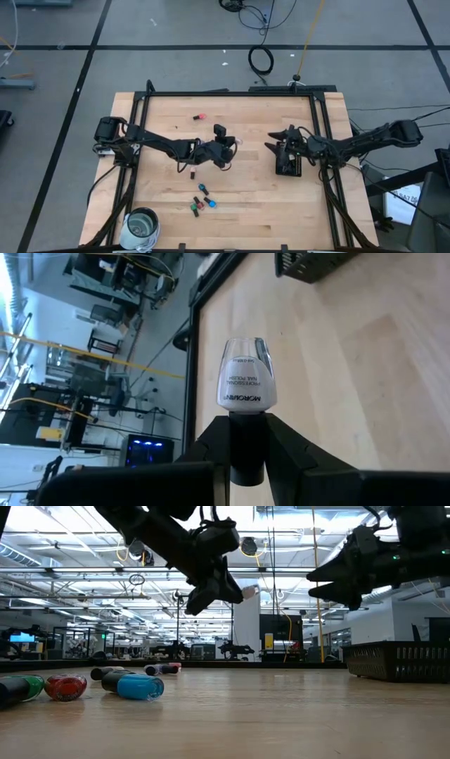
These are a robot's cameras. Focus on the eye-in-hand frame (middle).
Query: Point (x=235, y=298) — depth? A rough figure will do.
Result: ~44 centimetres
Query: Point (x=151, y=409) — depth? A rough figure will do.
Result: ~313 centimetres
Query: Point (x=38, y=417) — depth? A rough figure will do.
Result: ~223 centimetres
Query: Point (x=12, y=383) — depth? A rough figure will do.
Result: ~347 centimetres
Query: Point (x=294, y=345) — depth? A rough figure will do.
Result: ~29 centimetres
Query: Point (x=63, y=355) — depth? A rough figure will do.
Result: ~371 centimetres
